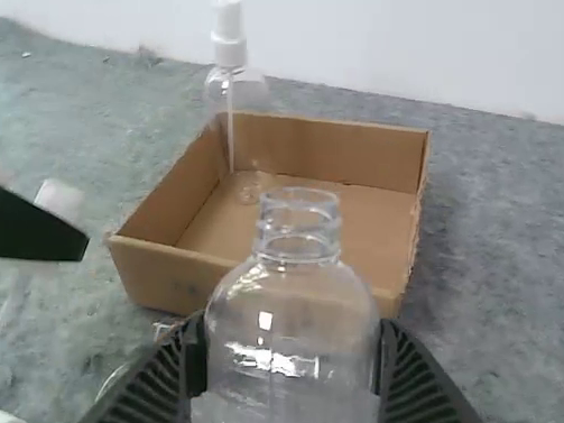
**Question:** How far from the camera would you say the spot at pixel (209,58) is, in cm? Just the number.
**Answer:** 57.2

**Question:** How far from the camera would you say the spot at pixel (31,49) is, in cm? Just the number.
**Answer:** 63.6

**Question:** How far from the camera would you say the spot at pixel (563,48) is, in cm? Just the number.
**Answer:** 40.6

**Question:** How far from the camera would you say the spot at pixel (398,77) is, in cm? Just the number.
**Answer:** 48.5

